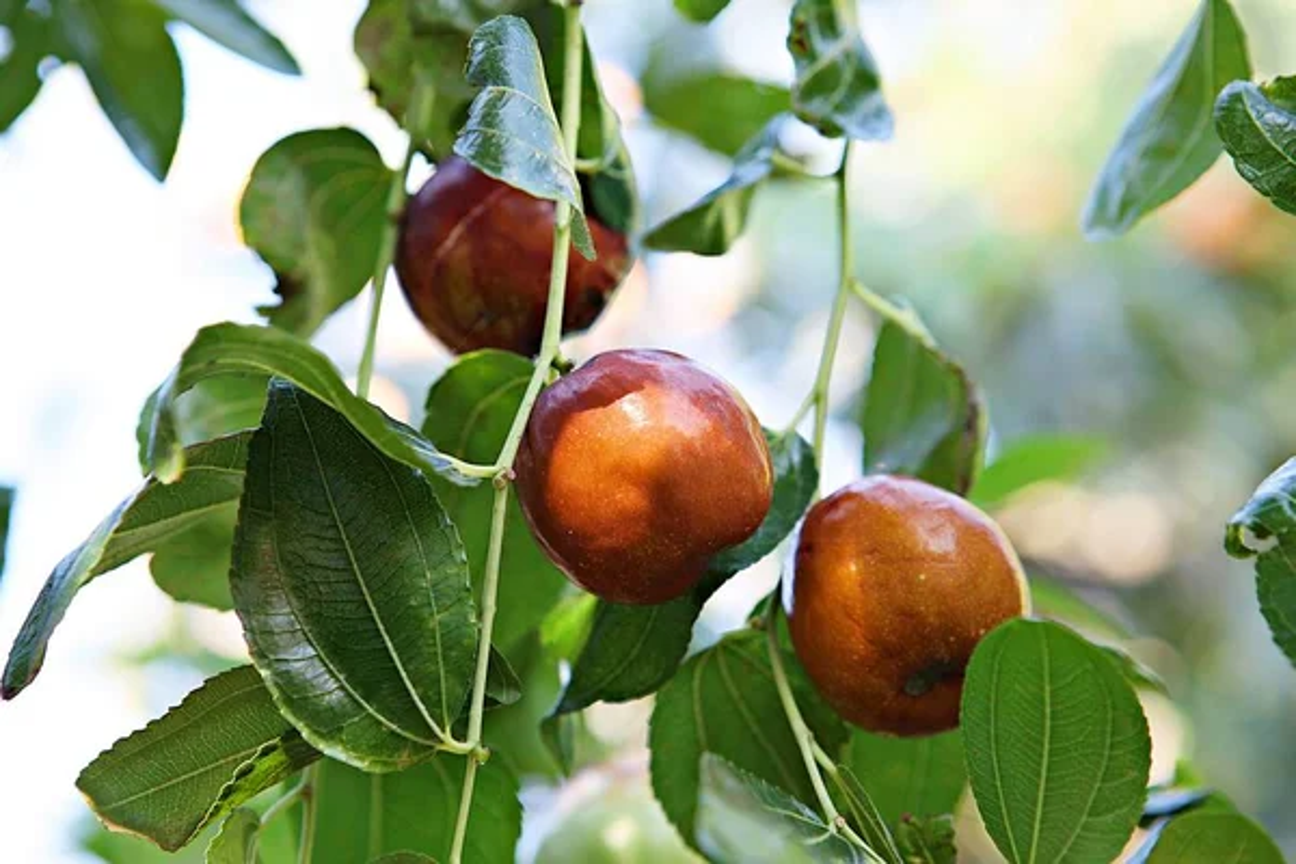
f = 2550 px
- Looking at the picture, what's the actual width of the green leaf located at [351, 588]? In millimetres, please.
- Probably around 28 mm.
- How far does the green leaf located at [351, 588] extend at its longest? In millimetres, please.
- Roughly 49 mm.
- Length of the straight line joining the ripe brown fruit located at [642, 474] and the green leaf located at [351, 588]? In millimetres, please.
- Best guess: 42 mm.
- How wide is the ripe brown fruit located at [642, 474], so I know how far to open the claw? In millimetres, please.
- I'd say 31 mm.
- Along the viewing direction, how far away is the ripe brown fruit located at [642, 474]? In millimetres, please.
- It's 326 mm away.
